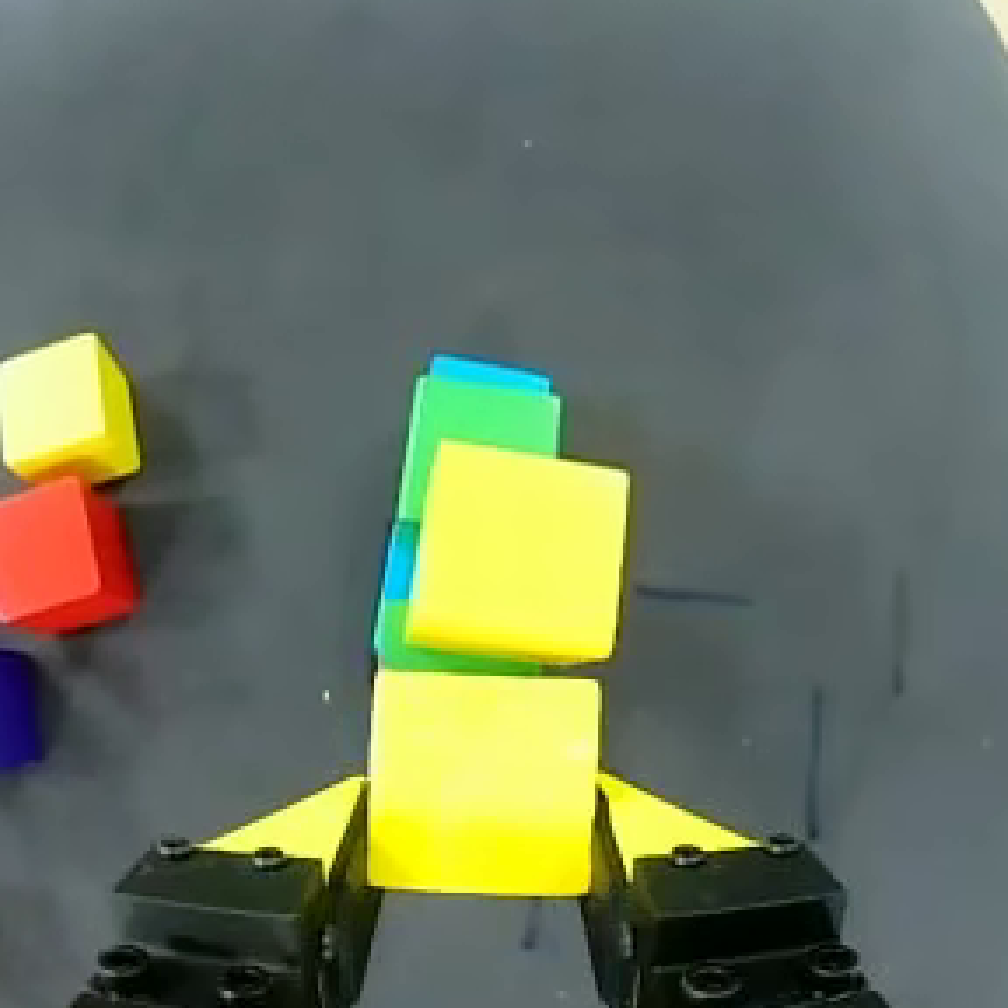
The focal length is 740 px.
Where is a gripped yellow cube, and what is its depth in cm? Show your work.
Position in the image: (484, 775)
Edge pixels: (369, 785), (600, 785)
Apparent span = 600 − 369 = 231 px
Actual span ≈ 3.2 cm
Depth = focal length × actual span / apparent span = 740 × 3.2 / 231 = 10.3 cm
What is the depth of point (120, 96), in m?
0.22
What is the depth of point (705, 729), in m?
0.20
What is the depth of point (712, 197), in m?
0.24
